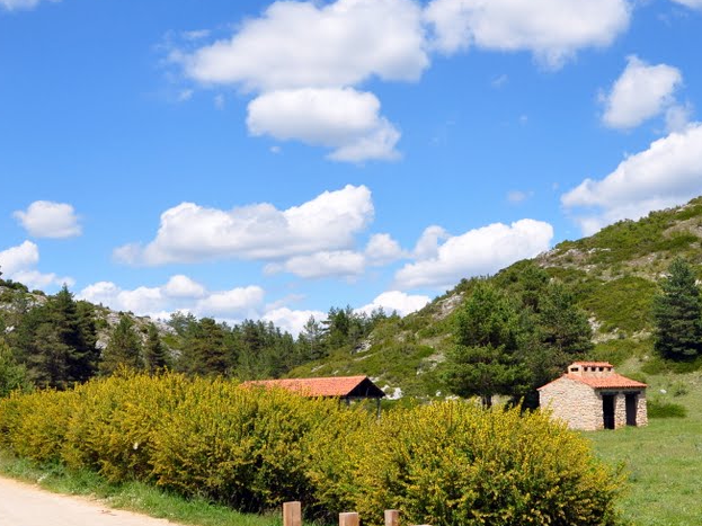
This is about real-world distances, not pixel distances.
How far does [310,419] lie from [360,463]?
4275 millimetres

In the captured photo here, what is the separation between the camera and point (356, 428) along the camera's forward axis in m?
18.8

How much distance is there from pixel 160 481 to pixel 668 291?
5423 centimetres

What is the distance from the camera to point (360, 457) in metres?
14.8

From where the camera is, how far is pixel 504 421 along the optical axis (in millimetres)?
13658

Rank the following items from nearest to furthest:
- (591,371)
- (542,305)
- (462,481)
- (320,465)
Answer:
(462,481) < (320,465) < (591,371) < (542,305)

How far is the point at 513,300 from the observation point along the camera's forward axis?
226ft

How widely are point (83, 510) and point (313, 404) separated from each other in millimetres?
6316

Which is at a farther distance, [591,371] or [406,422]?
[591,371]

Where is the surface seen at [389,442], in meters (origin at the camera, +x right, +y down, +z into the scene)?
(0.69, 3.17, 14.16)

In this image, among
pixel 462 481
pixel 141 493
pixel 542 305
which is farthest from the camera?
pixel 542 305

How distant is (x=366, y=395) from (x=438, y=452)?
41.6 metres

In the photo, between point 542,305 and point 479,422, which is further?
point 542,305

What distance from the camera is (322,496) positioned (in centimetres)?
1651

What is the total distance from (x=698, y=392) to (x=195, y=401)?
155 feet

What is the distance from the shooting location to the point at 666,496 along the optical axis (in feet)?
68.9

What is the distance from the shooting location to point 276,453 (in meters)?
17.8

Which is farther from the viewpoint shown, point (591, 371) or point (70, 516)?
point (591, 371)

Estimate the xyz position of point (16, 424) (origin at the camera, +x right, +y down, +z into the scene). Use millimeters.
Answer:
(-13908, 6681, 33422)

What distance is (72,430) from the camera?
83.7 feet

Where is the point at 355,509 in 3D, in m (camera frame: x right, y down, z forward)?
(0.09, 4.71, 15.34)

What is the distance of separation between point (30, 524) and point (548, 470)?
36.6 feet

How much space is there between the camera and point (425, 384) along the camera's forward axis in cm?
6889
